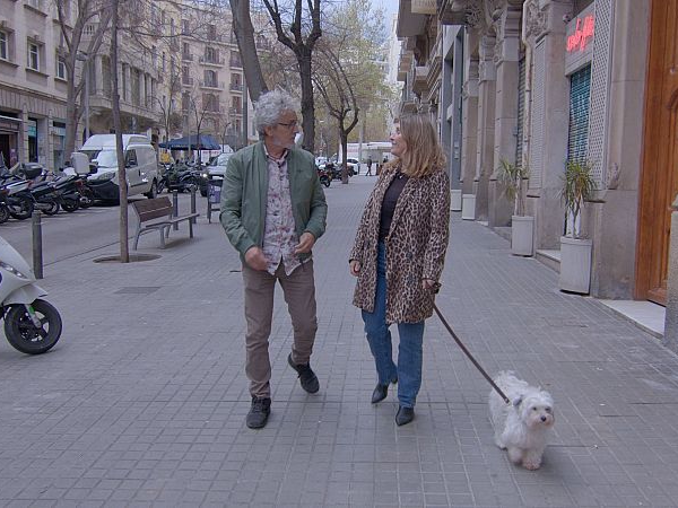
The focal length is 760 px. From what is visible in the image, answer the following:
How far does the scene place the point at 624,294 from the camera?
26.2 ft

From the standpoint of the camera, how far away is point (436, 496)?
3574mm

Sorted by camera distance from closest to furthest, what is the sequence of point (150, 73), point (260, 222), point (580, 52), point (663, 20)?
1. point (260, 222)
2. point (663, 20)
3. point (580, 52)
4. point (150, 73)

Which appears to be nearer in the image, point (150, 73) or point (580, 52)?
point (580, 52)

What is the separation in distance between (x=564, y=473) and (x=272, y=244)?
6.49 feet

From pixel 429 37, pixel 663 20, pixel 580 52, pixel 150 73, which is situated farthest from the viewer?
pixel 150 73

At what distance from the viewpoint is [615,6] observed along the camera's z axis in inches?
314

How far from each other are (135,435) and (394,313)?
1.65 meters

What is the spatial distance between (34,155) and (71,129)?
7451 mm

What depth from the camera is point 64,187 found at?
71.9 ft

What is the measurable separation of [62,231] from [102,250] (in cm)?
413

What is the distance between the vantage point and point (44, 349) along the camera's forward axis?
6.08 m

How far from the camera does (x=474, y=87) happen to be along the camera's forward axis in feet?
67.1

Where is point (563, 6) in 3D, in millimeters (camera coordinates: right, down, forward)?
(3265, -3612, 11097)

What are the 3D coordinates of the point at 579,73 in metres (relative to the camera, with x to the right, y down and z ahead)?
(3.34, -2.51, 10.61)

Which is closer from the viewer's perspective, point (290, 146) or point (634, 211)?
point (290, 146)

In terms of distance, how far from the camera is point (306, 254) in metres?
4.42

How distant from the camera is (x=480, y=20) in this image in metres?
18.6

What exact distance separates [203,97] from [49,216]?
5930cm

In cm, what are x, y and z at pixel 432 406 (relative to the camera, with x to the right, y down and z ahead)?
(59, 97, 481)

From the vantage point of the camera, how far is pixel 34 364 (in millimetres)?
5821

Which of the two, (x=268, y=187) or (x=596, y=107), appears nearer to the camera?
(x=268, y=187)

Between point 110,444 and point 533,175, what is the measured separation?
9148 millimetres
